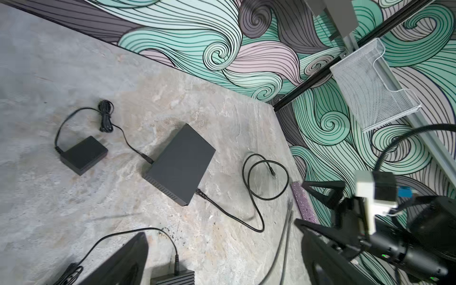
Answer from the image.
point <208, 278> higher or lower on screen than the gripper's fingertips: lower
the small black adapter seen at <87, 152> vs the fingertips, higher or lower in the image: higher
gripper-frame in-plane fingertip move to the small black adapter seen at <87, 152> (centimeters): 21.6 left and 3.5 down
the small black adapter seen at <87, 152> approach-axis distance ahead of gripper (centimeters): 16.6
